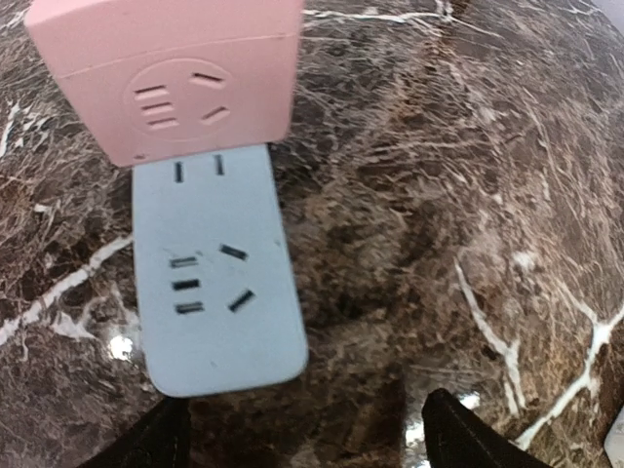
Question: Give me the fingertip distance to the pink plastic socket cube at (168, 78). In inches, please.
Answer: around 3.9 inches

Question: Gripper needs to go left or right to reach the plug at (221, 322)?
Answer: left

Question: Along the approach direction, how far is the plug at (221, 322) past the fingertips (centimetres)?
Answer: around 0.5 centimetres

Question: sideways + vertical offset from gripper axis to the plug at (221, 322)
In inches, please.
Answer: 0.9 inches to the left / 1.3 inches up

